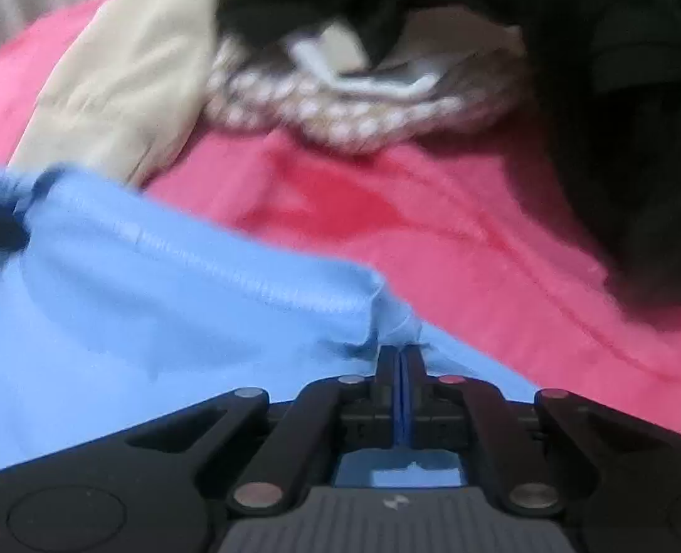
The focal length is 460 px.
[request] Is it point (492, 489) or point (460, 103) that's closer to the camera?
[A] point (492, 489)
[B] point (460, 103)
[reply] A
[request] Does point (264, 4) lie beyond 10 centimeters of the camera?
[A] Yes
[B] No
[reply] A
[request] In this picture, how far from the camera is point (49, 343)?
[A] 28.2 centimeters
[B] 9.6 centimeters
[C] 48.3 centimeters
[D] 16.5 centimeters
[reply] D
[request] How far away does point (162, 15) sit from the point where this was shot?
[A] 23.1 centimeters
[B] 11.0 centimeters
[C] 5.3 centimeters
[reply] A
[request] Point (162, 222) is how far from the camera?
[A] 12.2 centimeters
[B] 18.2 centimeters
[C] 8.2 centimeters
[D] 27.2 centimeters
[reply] B
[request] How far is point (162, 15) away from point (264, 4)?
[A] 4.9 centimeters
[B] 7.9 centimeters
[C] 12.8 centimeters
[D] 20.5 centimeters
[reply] B
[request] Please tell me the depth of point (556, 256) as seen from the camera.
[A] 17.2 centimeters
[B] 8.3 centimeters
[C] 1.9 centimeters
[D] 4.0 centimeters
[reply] A
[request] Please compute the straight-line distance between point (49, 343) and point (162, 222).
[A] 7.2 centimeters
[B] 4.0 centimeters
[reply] A
